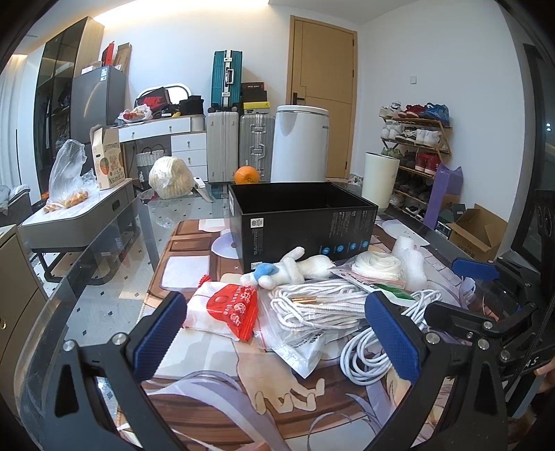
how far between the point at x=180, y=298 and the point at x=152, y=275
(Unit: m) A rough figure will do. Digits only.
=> 0.16
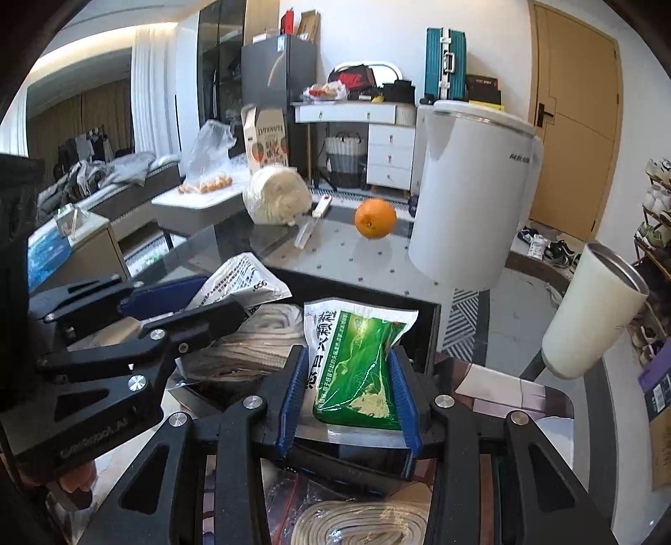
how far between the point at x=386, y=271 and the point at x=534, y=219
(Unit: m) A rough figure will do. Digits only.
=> 2.28
